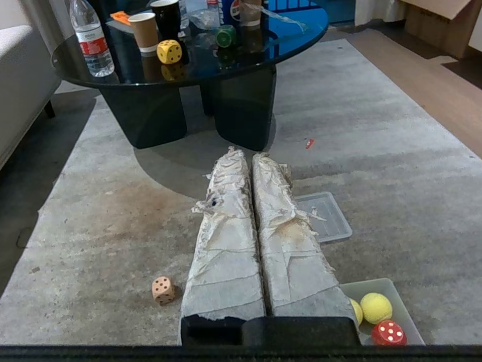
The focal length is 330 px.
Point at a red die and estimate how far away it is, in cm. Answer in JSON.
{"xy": [387, 333], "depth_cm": 65.3}
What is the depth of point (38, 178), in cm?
130.3
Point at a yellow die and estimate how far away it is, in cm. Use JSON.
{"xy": [169, 48], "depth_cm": 85.0}
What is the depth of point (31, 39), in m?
1.403
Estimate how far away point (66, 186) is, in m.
1.241
